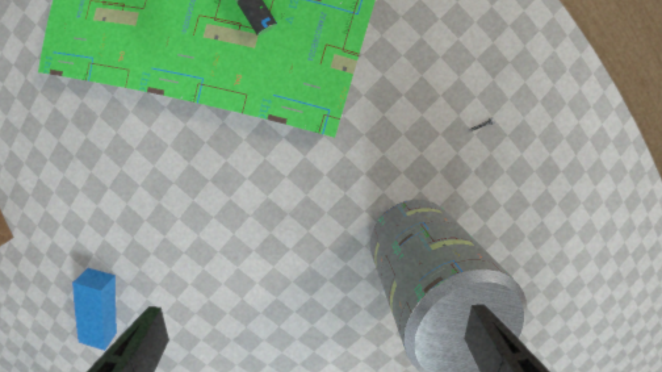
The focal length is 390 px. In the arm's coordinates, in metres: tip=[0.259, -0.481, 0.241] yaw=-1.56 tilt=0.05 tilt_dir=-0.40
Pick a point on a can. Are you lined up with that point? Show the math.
Can: pixel (439, 285)
Where the gripper would land: (311, 198)
Offset right in the image ≈ 0.056 m
Offset up in the image ≈ -0.008 m
Image right, in the arm's axes = (cos(yaw), sin(yaw)) = (cos(-1.56), sin(-1.56)) = (0.011, -1.000)
Image up, in the arm's axes = (-sin(yaw), cos(yaw)) = (1.000, 0.011)
Move = offset right * image right + offset up * image up = 0.056 * (0.011, -1.000) + (-0.008) * (1.000, 0.011) = (-0.007, -0.056) m
Goal = tip + move = (0.259, -0.481) + (-0.007, -0.056) = (0.252, -0.537) m
Distance to move = sqrt((-0.007)^2 + (-0.056)^2) = 0.056 m
Lined up (within 0.02 m)? 0.056 >= 0.02, so no
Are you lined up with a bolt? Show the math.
Bolt: pixel (481, 125)
Where the gripper would land: (311, 198)
Offset right in the image ≈ 0.121 m
Offset up in the image ≈ 0.055 m
Image right, in the arm's axes = (cos(yaw), sin(yaw)) = (cos(-1.56), sin(-1.56)) = (0.011, -1.000)
Image up, in the arm's axes = (-sin(yaw), cos(yaw)) = (1.000, 0.011)
Move = offset right * image right + offset up * image up = 0.121 * (0.011, -1.000) + 0.055 * (1.000, 0.011) = (0.056, -0.120) m
Goal = tip + move = (0.259, -0.481) + (0.056, -0.120) = (0.315, -0.601) m
Distance to move = sqrt(0.056^2 + (-0.120)^2) = 0.132 m
Lined up (within 0.02 m)? 0.132 >= 0.02, so no
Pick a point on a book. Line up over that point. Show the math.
Book: pixel (189, 24)
Where the gripper would land: (311, 198)
Offset right in the image ≈ -0.076 m
Offset up in the image ≈ 0.121 m
Image right, in the arm's axes = (cos(yaw), sin(yaw)) = (cos(-1.56), sin(-1.56)) = (0.011, -1.000)
Image up, in the arm's axes = (-sin(yaw), cos(yaw)) = (1.000, 0.011)
Move = offset right * image right + offset up * image up = -0.076 * (0.011, -1.000) + 0.121 * (1.000, 0.011) = (0.120, 0.077) m
Goal = tip + move = (0.259, -0.481) + (0.120, 0.077) = (0.379, -0.404) m
Distance to move = sqrt(0.120^2 + 0.077^2) = 0.143 m
Lined up before moving (within 0.02 m)? 0.143 >= 0.02, so no
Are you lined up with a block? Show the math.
Block: pixel (95, 308)
Where the gripper would land: (311, 198)
Offset right in the image ≈ -0.172 m
Offset up in the image ≈ -0.078 m
Image right, in the arm's axes = (cos(yaw), sin(yaw)) = (cos(-1.56), sin(-1.56)) = (0.011, -1.000)
Image up, in the arm's axes = (-sin(yaw), cos(yaw)) = (1.000, 0.011)
Move = offset right * image right + offset up * image up = -0.172 * (0.011, -1.000) + (-0.078) * (1.000, 0.011) = (-0.080, 0.171) m
Goal = tip + move = (0.259, -0.481) + (-0.080, 0.171) = (0.179, -0.310) m
Distance to move = sqrt((-0.080)^2 + 0.171^2) = 0.189 m
Lined up (within 0.02 m)? 0.189 >= 0.02, so no
